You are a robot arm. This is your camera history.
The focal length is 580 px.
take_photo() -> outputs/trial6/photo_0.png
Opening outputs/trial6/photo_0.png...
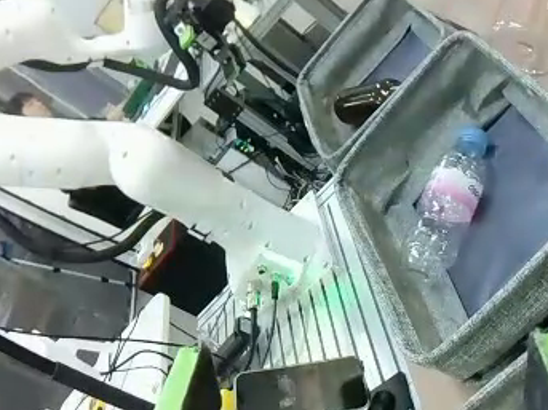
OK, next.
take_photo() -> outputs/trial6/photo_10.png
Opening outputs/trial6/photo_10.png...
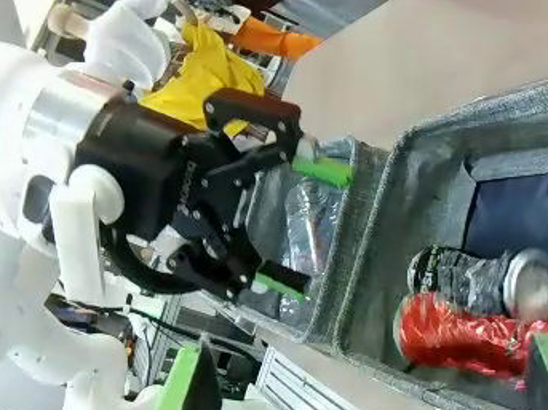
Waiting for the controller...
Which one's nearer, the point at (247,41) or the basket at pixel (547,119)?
the basket at pixel (547,119)
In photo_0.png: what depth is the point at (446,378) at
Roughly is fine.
49 cm
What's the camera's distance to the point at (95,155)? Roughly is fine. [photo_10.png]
36 cm
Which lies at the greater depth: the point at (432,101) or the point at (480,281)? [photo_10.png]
the point at (432,101)
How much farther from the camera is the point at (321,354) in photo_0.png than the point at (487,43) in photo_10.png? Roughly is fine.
30 cm
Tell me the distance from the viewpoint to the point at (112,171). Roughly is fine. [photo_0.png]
86 cm
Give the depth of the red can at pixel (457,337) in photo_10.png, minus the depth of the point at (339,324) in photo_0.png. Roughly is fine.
-49 cm
